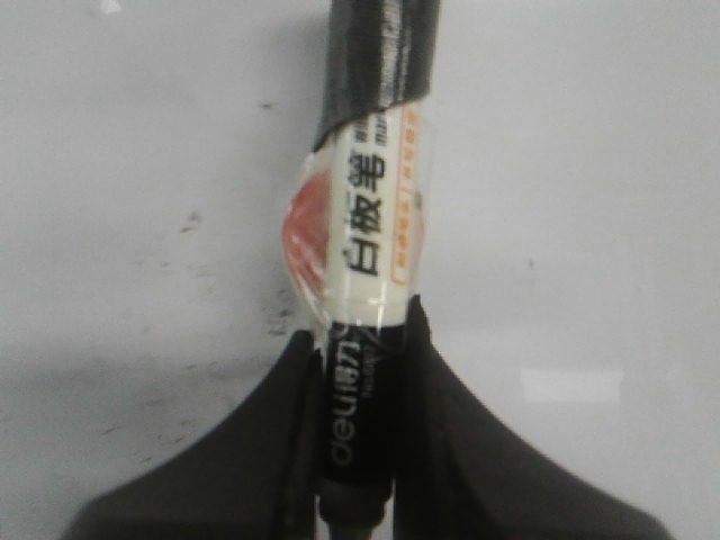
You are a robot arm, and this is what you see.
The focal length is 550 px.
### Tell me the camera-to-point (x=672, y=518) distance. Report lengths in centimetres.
That's 20 centimetres.

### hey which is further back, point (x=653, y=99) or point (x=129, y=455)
The farther one is point (x=129, y=455).

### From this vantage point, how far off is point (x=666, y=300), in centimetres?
Depth: 17 centimetres.

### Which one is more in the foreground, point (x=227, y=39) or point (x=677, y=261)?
The nearer one is point (x=227, y=39).

